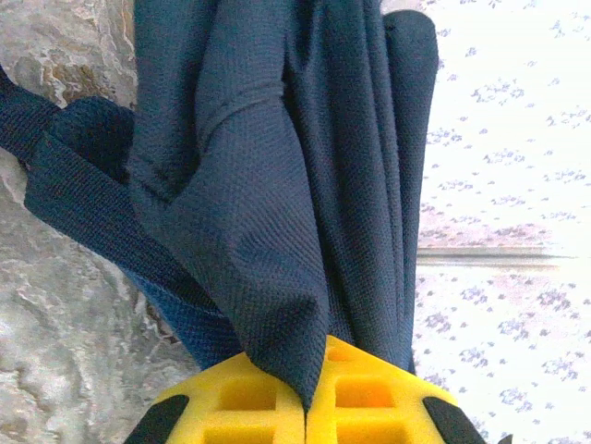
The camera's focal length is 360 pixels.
Question: How far back from the lens is the surface at (x=135, y=72)? In centimeters, please. Just the number.
Answer: 19.6

Question: Which one is less deep in the scene, the surface at (x=130, y=285) or the surface at (x=553, y=346)?
Answer: surface at (x=130, y=285)

Question: Is the surface at (x=452, y=256) set back farther from the camera than the surface at (x=171, y=333)? (yes/no)
Answer: Yes

Question: I need to know if the surface at (x=180, y=136) is closer than 5 cm to the camera. (yes/no)
Answer: No

Question: Distance of the surface at (x=90, y=15) from the lens? In centimeters, please. Just the number.
Answer: 17.5

